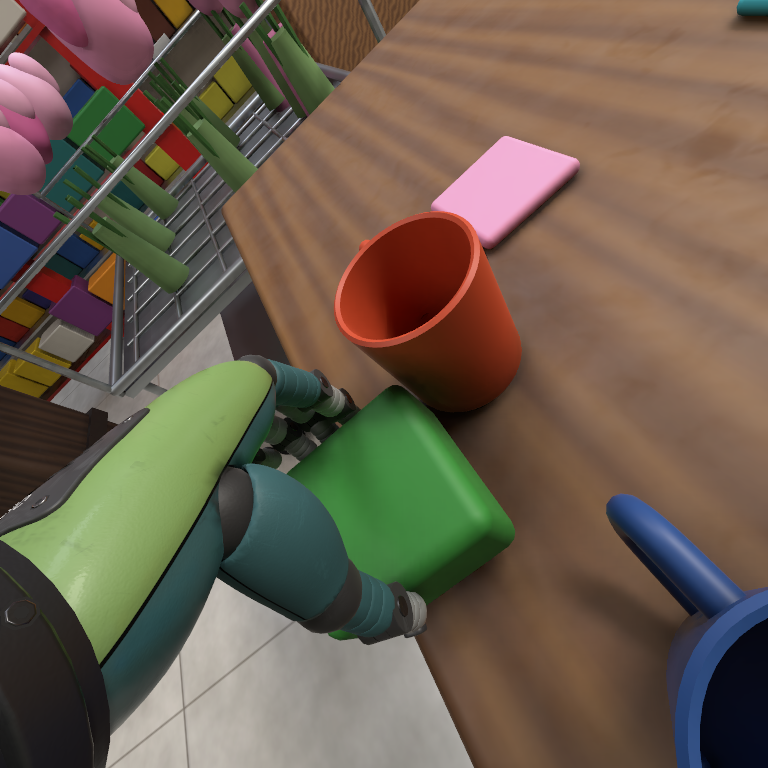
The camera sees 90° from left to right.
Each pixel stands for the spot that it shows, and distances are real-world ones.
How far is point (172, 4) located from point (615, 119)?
3378mm

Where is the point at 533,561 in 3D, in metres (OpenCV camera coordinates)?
(0.072, 0.086, 0.184)

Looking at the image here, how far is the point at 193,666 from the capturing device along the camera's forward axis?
125.0 centimetres

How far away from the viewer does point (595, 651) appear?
0.159 metres

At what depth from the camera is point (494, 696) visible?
6.69 inches

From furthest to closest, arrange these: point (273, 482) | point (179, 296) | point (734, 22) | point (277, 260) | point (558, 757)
point (179, 296)
point (277, 260)
point (734, 22)
point (558, 757)
point (273, 482)

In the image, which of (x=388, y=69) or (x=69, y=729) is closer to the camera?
(x=69, y=729)

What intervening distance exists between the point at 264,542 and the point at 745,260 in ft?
0.837

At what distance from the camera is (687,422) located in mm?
176

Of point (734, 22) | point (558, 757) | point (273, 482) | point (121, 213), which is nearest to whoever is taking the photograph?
point (273, 482)

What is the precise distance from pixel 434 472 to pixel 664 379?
0.414ft

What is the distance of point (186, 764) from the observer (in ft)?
3.656

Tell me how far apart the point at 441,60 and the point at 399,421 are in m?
0.482

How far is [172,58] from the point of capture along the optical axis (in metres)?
2.562

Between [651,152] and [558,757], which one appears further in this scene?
[651,152]

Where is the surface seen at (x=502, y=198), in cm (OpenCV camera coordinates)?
(8.8, -13.8, 28.3)

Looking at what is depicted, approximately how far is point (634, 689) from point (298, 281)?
1.281 feet

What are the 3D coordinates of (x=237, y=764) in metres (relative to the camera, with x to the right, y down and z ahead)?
(-0.399, 1.037, 1.036)

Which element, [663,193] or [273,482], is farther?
[663,193]

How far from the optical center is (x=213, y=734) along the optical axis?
1.111 m

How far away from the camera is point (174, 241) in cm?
124.5

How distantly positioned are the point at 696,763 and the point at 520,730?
110mm

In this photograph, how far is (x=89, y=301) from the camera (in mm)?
2102
